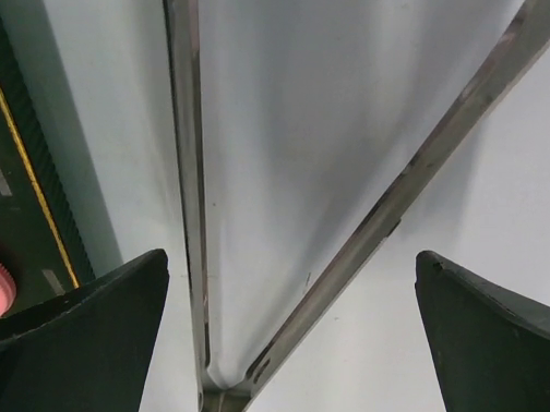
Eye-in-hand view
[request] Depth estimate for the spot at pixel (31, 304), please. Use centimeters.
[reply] roughly 19.2 centimeters
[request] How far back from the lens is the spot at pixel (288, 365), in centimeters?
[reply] roughly 20.8 centimeters
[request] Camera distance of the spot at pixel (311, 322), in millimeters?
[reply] roughly 189 millimeters
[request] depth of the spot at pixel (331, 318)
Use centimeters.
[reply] roughly 18.8 centimeters
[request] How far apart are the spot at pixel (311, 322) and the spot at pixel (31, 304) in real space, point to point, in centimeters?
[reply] roughly 12.5 centimeters
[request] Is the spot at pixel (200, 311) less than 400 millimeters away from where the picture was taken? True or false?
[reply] true
